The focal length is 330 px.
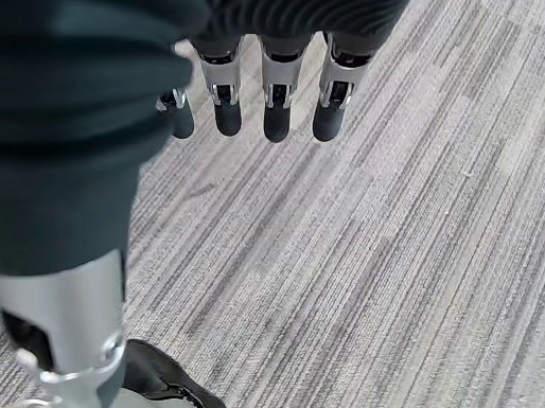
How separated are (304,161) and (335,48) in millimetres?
462

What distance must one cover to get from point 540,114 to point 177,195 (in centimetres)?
64.0

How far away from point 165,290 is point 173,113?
1.242 feet

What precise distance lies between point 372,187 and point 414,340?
0.774ft

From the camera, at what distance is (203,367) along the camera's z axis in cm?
45.2

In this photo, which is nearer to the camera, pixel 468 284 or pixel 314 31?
pixel 314 31

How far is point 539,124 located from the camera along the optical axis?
0.611 meters

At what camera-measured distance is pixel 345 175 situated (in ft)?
1.832

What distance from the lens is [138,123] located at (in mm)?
53

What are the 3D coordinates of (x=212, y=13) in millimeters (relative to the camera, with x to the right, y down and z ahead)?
(-11, -36, 63)

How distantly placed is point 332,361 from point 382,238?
19.7 cm

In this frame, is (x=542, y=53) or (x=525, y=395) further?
(x=542, y=53)

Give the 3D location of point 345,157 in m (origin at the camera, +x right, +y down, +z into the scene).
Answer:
(0.120, -0.077, 0.568)

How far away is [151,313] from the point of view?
0.466m

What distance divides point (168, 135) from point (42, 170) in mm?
21

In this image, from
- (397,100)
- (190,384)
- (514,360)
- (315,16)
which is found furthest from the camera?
(397,100)

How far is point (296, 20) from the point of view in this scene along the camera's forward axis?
0.071 m

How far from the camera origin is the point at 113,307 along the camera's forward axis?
0.202 ft

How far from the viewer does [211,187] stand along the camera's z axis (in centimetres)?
53.4

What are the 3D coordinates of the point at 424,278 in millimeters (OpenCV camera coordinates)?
(227, 112, 516)

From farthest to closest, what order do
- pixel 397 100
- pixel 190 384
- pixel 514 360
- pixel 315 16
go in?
pixel 397 100 > pixel 514 360 > pixel 190 384 > pixel 315 16

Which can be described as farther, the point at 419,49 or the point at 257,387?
the point at 419,49

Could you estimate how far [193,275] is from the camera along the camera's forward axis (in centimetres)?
48.9
